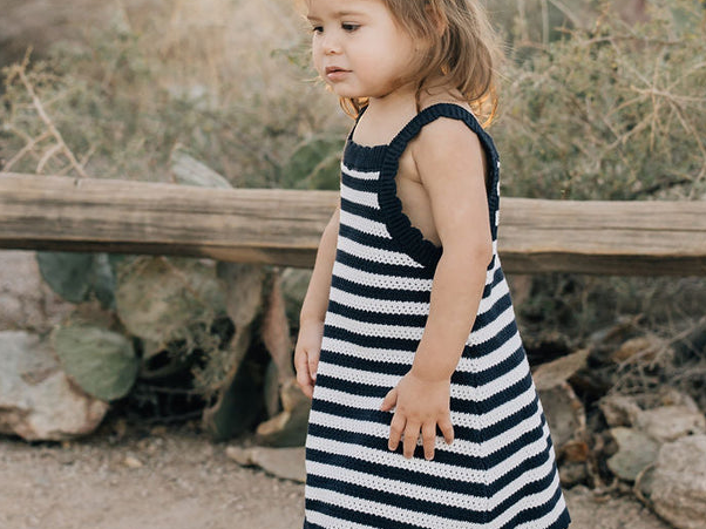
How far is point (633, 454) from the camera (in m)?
2.86
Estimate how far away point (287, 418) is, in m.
3.01
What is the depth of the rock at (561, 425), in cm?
296.7
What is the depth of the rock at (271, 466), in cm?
302.5
